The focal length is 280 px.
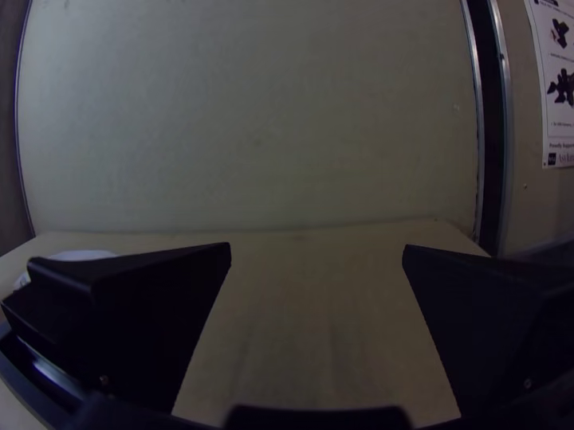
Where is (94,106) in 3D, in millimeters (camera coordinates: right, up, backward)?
(-537, 270, -568)

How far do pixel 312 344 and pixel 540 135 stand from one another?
0.702 m

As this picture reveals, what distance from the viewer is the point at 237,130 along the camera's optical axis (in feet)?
1.790

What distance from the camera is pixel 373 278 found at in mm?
363

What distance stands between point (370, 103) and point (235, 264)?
1.307ft

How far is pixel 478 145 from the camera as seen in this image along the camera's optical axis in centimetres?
48.6

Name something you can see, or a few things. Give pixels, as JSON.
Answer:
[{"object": "t-shirt", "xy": [80, 256]}]

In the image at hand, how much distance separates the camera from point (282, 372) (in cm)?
22.8

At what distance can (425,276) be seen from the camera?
86 millimetres

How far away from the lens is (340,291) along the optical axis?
1.132 feet

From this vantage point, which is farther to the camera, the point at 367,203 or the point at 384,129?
the point at 367,203

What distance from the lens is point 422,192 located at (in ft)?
1.758

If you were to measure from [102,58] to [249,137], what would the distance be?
0.501 m

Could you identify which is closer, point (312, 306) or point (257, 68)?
point (312, 306)

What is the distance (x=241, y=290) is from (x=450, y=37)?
644mm

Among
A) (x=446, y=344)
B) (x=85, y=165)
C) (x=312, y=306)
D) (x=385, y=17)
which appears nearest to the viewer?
(x=446, y=344)

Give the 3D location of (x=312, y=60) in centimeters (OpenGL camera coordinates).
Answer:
(4.5, 30.7, -48.4)

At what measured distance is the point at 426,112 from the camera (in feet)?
1.591
